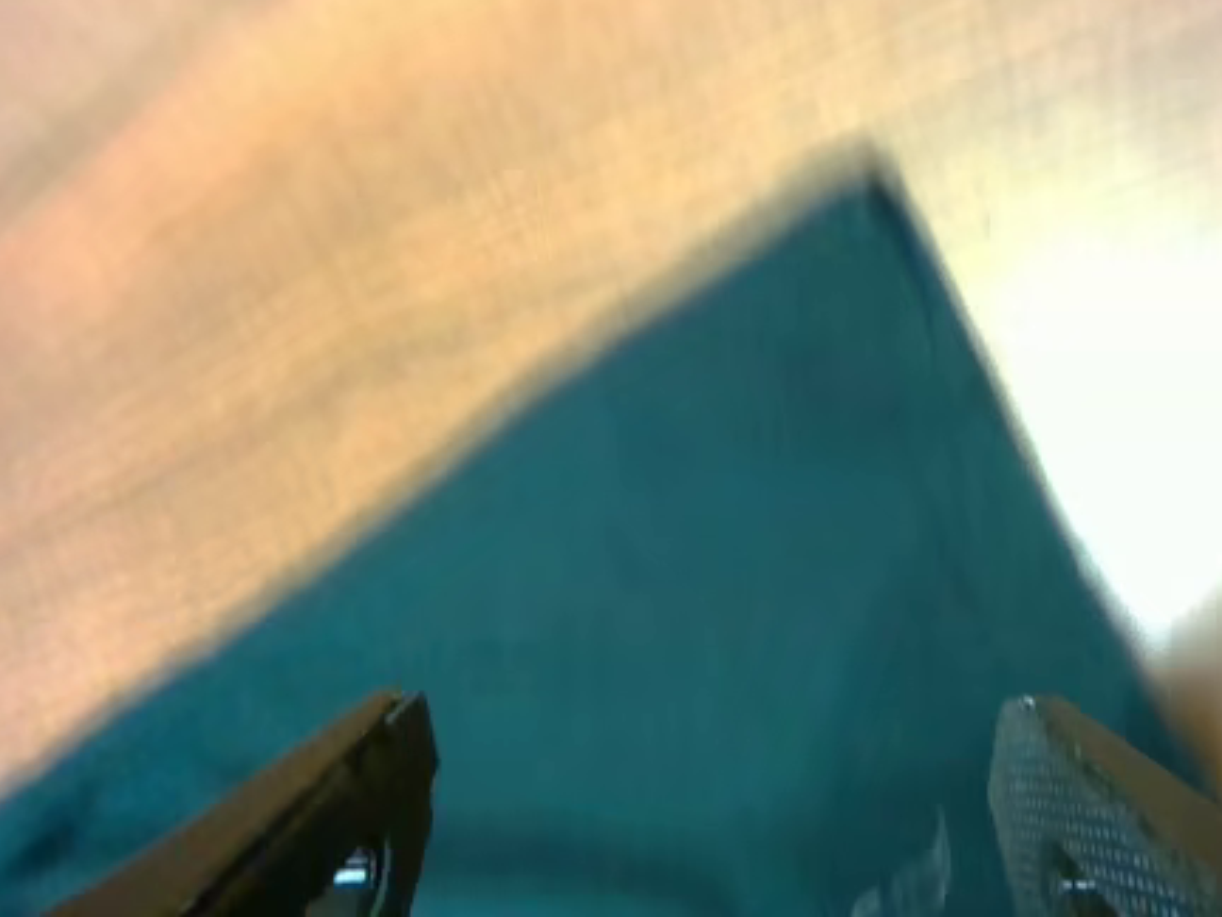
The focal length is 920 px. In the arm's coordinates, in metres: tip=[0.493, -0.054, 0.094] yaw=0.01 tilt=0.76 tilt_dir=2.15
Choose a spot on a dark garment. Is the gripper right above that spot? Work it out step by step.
Dark garment: pixel (714, 604)
Where the gripper would land: (941, 665)
Gap right in the image ≈ -0.052 m
Gap up in the image ≈ 0.012 m
Image right, in the arm's axes = (cos(yaw), sin(yaw)) = (cos(0.01), sin(0.01)) = (1.000, 0.010)
Image up, in the arm's axes = (-sin(yaw), cos(yaw)) = (-0.010, 1.000)
Move = gap right × image right + gap up × image up = -0.052 × (1.000, 0.010) + 0.012 × (-0.010, 1.000) = (-0.052, 0.011) m
Target = tip + move = (0.493, -0.054) + (-0.052, 0.011) = (0.441, -0.043) m
Length of the move = √((-0.052)² + 0.011²) = 0.053 m
Lined up (within 0.02 m)? 0.053 ≥ 0.02, so no
